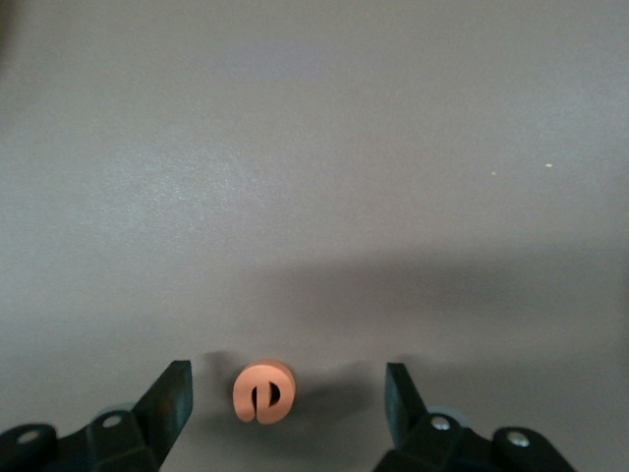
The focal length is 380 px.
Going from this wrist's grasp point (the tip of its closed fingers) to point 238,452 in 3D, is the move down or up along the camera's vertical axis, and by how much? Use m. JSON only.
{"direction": "down", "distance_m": 0.035}

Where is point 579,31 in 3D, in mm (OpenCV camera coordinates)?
(112, -87, 160)

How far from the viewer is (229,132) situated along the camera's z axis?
166mm

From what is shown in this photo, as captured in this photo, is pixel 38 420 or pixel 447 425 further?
pixel 38 420

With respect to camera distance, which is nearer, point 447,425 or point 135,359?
point 447,425

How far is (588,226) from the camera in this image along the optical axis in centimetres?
16.0

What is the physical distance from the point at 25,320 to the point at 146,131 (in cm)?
10.1

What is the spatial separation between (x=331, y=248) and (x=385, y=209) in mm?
28

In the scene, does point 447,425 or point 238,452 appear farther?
point 238,452

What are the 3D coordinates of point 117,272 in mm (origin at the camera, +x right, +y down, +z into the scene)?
(-88, 16, 168)

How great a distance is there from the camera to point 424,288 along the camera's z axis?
0.163 m

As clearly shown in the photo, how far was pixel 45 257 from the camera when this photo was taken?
0.169 metres

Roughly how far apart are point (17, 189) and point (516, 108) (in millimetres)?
223

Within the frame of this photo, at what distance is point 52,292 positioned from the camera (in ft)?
0.554

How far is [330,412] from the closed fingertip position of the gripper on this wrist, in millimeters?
23

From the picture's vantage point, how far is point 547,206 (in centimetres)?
16.1

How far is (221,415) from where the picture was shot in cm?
16.6

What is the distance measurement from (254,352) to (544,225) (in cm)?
13.6

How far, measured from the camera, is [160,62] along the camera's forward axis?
0.167m

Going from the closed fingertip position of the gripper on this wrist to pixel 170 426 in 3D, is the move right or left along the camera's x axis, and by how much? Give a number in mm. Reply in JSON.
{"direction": "left", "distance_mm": 39}

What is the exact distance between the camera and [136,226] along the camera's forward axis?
0.167 meters

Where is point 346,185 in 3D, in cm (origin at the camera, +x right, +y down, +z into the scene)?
(1.3, -2.2, 16.4)

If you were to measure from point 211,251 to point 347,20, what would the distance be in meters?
0.117

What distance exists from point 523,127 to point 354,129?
0.072 m

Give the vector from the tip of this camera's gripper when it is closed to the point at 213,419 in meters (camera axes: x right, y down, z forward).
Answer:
(-0.035, 0.020, 0.002)
